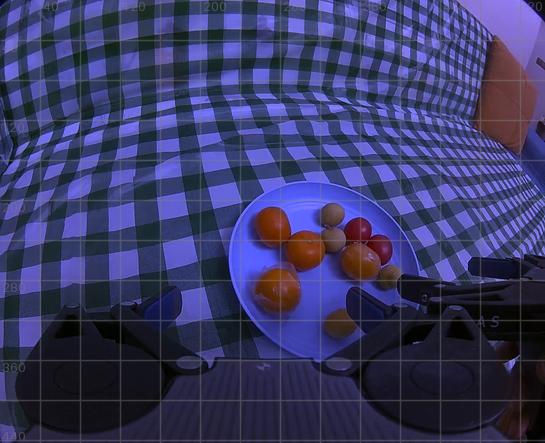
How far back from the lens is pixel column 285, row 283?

Approximately 19.3 cm.

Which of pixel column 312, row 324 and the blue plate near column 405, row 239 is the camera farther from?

The farther one is the blue plate near column 405, row 239.

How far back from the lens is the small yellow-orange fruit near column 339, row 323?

Depth: 19.6 cm.

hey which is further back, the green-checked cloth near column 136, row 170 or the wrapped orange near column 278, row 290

That's the green-checked cloth.

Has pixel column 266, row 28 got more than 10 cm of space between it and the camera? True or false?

true

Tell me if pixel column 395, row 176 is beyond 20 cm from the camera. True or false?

true

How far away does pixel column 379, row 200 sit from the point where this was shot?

About 32.8 cm from the camera.

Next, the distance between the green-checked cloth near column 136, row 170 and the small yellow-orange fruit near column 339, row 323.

Approximately 28.5 cm.

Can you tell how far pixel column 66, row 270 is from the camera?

The depth is 19.9 cm.

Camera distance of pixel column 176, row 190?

It's roughly 27.9 cm from the lens.

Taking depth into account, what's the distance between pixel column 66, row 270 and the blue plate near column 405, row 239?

approx 36.8 cm

